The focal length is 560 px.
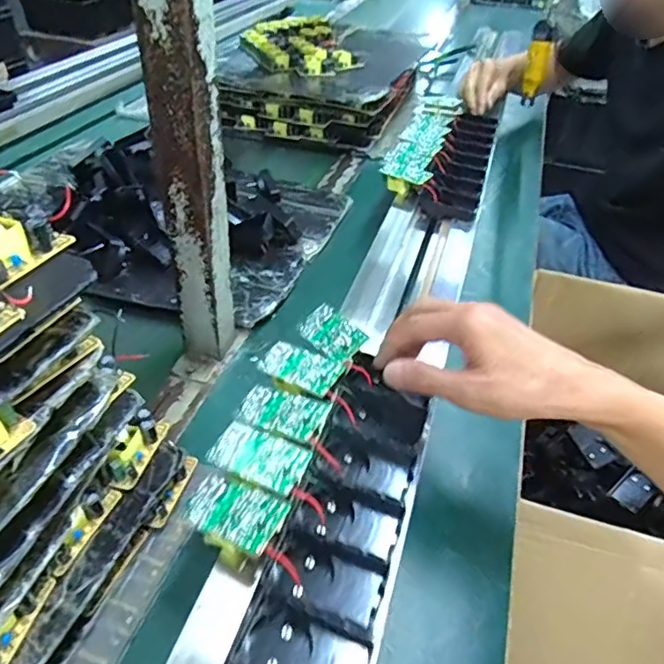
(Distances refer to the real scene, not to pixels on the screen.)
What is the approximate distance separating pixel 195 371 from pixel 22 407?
241 millimetres

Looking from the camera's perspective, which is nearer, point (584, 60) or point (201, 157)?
point (201, 157)

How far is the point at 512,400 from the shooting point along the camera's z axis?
1.214ft

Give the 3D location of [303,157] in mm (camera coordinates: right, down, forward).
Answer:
(-49, -297, 944)

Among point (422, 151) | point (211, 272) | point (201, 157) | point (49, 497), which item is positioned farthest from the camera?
point (422, 151)

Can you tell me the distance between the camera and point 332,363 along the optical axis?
17.49 inches

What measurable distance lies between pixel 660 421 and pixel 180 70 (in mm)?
394

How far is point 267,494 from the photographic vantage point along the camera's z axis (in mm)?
350

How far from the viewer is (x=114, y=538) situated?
0.371 m

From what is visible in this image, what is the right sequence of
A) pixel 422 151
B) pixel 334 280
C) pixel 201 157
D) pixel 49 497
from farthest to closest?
pixel 422 151, pixel 334 280, pixel 201 157, pixel 49 497

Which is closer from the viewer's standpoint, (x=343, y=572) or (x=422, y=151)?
(x=343, y=572)

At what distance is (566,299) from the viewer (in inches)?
30.67

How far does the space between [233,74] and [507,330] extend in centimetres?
75.9

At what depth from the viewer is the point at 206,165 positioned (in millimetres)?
431

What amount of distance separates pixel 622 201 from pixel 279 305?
0.617 m

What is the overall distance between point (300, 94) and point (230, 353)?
54.5 centimetres

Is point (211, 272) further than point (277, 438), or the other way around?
point (211, 272)

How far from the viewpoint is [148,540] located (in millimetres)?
401

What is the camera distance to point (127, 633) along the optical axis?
35.8 centimetres

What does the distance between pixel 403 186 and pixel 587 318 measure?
12.69 inches

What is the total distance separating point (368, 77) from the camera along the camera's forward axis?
1005 mm

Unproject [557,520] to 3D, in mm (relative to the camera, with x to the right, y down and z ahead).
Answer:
(200, 167, 495)

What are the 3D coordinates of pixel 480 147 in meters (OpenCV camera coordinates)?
(0.224, -0.278, 0.838)
